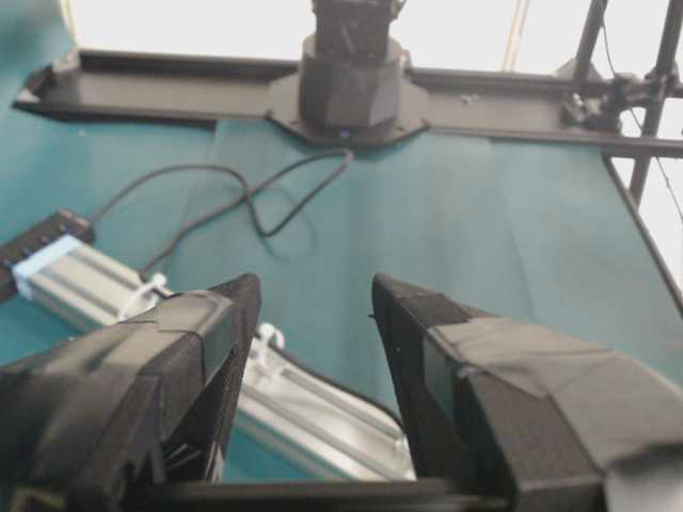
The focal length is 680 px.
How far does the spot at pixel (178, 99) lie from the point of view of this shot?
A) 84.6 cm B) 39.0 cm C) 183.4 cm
A) 84.6 cm
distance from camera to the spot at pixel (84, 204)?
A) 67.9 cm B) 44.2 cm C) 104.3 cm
A) 67.9 cm
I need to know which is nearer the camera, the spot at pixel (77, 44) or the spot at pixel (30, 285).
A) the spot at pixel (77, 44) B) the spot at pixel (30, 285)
B) the spot at pixel (30, 285)
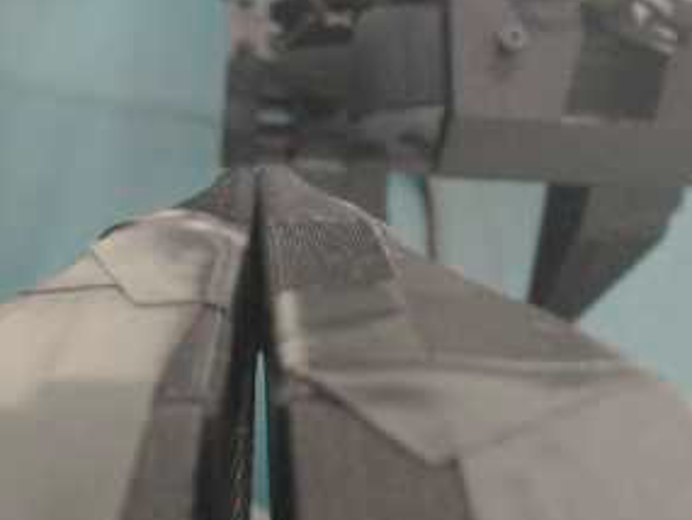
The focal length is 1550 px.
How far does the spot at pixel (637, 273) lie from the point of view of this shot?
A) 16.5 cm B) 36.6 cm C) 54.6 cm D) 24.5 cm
C) 54.6 cm
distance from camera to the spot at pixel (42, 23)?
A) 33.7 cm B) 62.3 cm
B) 62.3 cm
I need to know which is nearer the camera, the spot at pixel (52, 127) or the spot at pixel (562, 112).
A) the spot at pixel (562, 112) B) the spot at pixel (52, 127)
A) the spot at pixel (562, 112)
